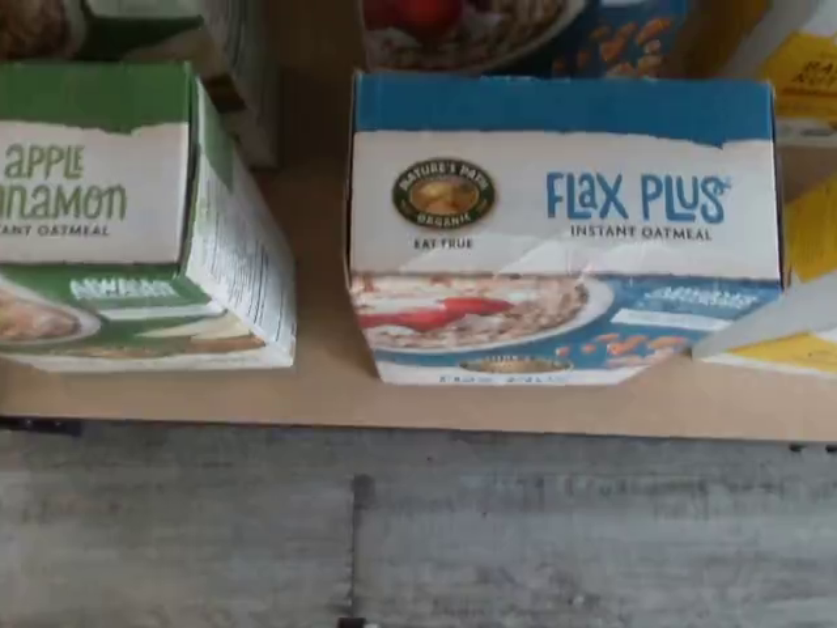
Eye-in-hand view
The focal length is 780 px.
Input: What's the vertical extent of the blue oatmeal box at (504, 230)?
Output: 206 millimeters.
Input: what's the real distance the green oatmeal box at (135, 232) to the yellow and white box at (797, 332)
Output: 244 millimeters.
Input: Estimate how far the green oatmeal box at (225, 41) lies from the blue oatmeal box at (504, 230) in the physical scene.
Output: 165 millimeters.
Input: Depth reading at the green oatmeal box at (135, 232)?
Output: 223 millimeters.
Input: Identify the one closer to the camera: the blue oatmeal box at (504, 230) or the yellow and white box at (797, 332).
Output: The blue oatmeal box.
